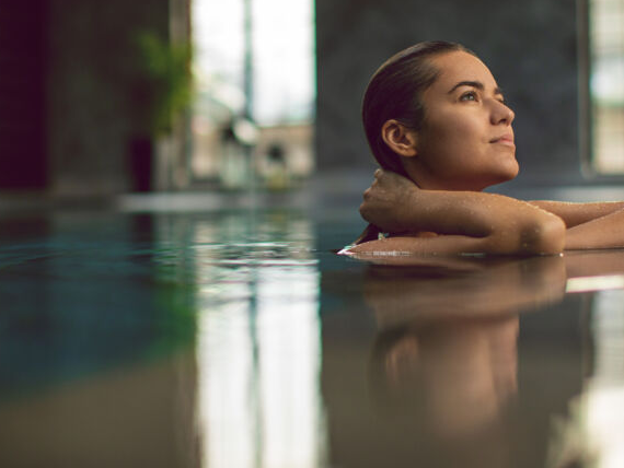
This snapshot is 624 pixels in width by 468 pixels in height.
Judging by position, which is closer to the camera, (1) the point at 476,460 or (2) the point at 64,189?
(1) the point at 476,460

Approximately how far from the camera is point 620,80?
1040cm

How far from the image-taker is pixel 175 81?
1084 centimetres

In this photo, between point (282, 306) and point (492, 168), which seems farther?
point (492, 168)

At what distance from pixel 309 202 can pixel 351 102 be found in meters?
4.61

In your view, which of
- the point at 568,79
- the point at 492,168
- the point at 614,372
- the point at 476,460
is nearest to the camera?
the point at 476,460

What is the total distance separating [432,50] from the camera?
1.48 metres

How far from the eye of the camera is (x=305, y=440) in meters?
0.36

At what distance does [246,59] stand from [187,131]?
144 cm

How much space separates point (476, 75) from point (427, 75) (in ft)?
0.28

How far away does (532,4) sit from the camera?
10.2 meters

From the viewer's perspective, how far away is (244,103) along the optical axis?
1168cm

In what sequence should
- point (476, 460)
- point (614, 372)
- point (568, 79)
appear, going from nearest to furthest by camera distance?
point (476, 460) < point (614, 372) < point (568, 79)

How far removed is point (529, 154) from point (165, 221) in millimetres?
7488

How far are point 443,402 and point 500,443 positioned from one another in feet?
0.20

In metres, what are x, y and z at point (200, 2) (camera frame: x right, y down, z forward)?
(-1.64, -3.41, 12.22)

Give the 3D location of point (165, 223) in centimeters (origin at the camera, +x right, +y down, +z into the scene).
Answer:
(-57, -4, 323)

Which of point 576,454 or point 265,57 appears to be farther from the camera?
point 265,57

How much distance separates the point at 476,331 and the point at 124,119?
11.5 metres

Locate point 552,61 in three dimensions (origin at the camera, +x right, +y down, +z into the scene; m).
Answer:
(2.95, -2.12, 10.11)

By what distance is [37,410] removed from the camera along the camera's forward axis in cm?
42

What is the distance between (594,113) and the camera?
10.4m

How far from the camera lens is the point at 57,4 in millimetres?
10741
